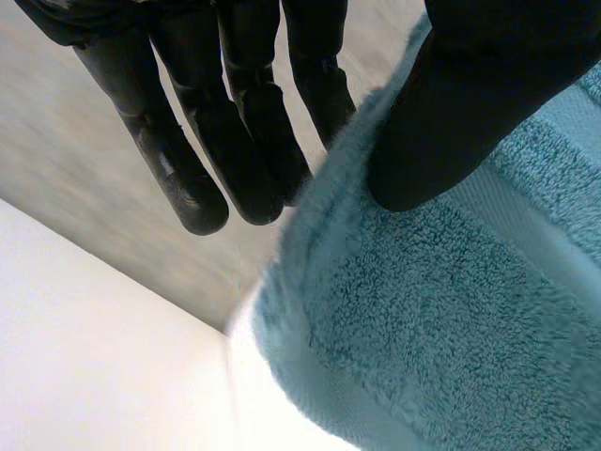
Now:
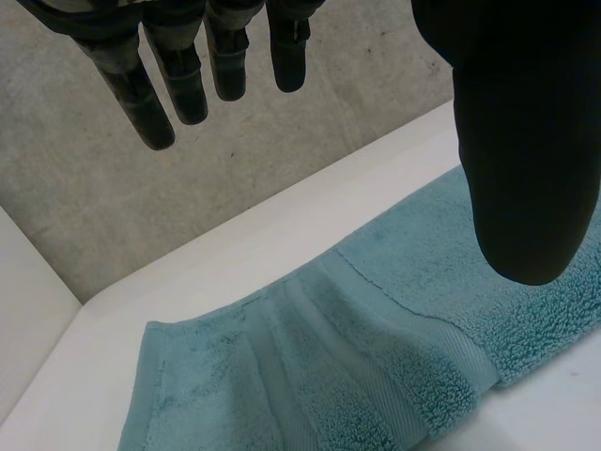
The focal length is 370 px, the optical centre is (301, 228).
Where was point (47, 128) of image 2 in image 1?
[141, 202]
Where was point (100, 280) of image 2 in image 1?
[229, 308]
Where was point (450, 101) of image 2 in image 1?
hidden
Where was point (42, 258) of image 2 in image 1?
[180, 309]
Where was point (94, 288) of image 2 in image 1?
[227, 317]
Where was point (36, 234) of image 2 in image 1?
[166, 292]
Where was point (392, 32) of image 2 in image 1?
out of view
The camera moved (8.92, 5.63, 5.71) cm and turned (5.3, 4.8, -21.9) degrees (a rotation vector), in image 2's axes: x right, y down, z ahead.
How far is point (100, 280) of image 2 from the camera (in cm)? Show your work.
Same point in image 1: (229, 308)
Lens distortion: small
Without the rotation = (229, 308) rotated by (-5.3, -4.8, 21.9) degrees = (162, 306)
Parallax in x = 162 - 100 = 62 px
Pixels from centre = 162 - 301 = -139 px
Depth = (focal length × move right - pixels from centre × move ahead) / parallax = (370 × 8.92 - (-139) × 5.71) / 62 = (3300.4 - (-793.69)) / 62 = 4094.09 / 62 = 66.0 cm
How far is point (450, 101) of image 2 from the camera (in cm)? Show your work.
Same point in image 1: hidden, so can't triangulate
Estimated depth ≈ 73.4 cm
